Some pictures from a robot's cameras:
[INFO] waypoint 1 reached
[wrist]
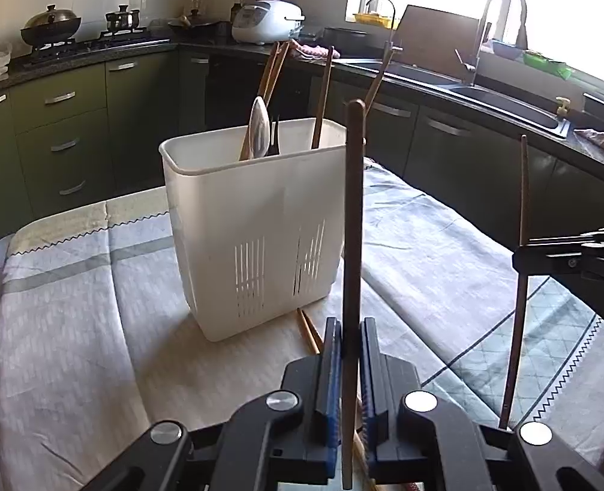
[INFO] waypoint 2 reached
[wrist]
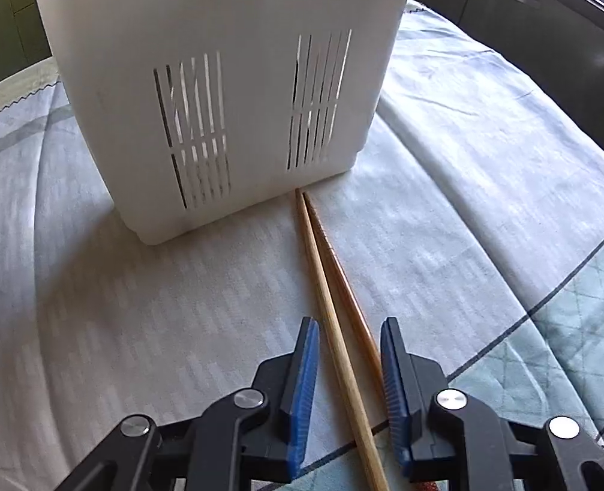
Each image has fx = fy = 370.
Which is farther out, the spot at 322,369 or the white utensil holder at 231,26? spot at 322,369
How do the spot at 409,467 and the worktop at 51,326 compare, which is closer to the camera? spot at 409,467
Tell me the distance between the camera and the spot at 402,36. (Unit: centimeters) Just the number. 33.2
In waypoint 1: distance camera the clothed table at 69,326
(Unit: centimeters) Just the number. 29.2
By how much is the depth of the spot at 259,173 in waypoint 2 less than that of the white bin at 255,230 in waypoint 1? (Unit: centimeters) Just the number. 8.1
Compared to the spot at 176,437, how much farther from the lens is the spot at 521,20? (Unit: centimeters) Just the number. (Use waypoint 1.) 78.6
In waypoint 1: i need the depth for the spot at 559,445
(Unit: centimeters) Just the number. 5.5
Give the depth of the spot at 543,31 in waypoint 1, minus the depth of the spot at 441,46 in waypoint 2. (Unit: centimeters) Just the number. 74.2
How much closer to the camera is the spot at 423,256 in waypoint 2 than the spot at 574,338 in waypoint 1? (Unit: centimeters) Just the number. 13.1
